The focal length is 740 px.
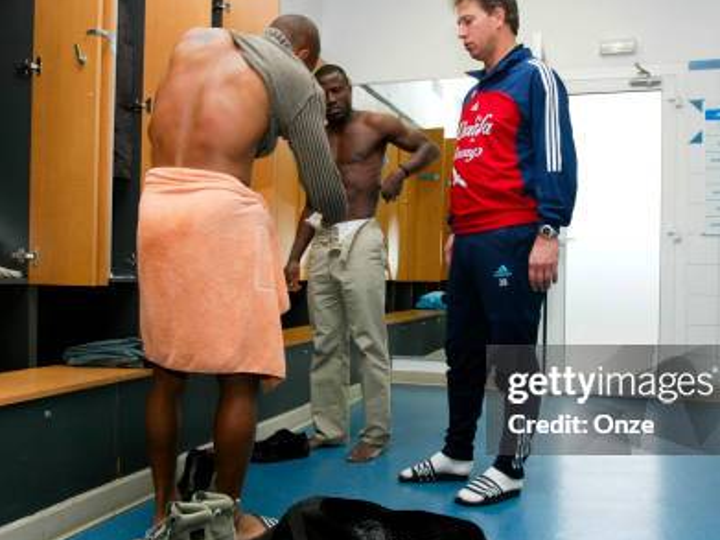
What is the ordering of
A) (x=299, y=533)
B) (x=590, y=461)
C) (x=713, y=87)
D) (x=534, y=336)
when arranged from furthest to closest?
(x=713, y=87) > (x=590, y=461) > (x=534, y=336) > (x=299, y=533)

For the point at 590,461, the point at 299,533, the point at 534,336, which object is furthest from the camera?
the point at 590,461

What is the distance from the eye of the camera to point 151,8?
2.68 m

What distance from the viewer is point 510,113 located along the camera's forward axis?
2.17 meters

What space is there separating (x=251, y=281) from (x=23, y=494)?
75cm

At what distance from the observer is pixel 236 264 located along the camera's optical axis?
1.59m

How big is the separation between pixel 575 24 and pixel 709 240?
1468mm

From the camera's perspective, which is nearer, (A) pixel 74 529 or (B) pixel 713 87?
(A) pixel 74 529

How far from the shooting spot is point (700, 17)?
13.4 feet

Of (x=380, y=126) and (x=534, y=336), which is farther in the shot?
(x=380, y=126)

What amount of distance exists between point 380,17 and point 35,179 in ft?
9.95

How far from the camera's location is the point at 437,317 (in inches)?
187

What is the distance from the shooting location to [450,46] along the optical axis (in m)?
4.60

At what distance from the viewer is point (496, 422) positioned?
3269 millimetres

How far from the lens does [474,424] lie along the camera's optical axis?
235 cm

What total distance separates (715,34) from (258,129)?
11.2 ft

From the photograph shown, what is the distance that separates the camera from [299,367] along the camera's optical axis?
10.9 ft

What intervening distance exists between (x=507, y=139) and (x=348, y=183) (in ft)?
2.77

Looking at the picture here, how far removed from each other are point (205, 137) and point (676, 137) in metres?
3.34

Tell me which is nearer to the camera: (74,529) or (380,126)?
(74,529)

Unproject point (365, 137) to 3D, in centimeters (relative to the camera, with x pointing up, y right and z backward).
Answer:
(51, 2, -288)

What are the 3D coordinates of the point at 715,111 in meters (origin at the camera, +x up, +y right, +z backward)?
(0.88, 1.99, -4.08)

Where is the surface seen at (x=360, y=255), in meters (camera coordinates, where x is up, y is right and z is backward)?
(0.06, 0.00, -2.79)
